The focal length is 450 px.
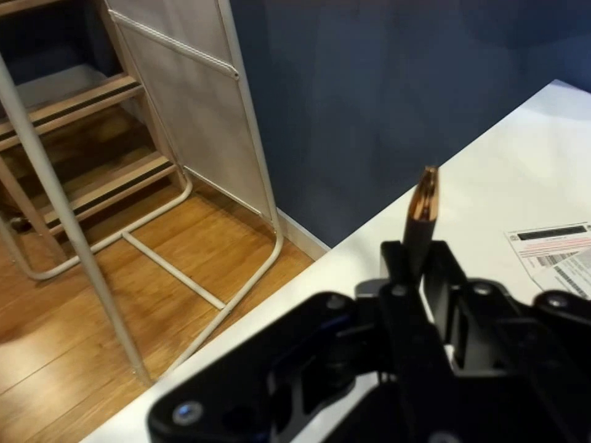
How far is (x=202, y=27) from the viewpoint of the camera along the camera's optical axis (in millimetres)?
841

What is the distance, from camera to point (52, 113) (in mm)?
1160

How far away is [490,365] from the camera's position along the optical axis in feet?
0.328

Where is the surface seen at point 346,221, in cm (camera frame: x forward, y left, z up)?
(113.3, -12.9, 0.1)

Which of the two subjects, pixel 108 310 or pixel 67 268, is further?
pixel 67 268

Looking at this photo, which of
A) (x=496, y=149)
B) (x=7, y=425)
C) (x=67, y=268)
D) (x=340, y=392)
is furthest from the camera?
(x=67, y=268)

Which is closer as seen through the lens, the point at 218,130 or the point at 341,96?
the point at 341,96

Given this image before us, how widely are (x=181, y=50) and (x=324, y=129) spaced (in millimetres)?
327

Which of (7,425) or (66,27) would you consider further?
(66,27)

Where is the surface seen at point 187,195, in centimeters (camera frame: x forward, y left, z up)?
(149.0, 34.5, 8.4)

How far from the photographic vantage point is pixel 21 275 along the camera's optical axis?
4.218 ft

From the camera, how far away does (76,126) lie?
70.02 inches

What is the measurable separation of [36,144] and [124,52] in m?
0.639

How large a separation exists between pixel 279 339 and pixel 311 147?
3.212ft

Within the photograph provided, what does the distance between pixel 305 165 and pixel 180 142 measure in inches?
15.41

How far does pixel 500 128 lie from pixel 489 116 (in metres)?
0.212

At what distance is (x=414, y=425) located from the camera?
0.070 meters

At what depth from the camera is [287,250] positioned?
4.346ft

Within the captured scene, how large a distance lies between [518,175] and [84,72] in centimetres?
184.9

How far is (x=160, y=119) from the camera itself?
1282 mm

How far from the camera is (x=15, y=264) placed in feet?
4.303

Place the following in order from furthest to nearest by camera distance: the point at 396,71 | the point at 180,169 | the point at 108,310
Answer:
the point at 180,169 > the point at 108,310 > the point at 396,71

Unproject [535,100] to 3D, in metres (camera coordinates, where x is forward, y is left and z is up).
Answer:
(0.517, -0.286, 0.144)
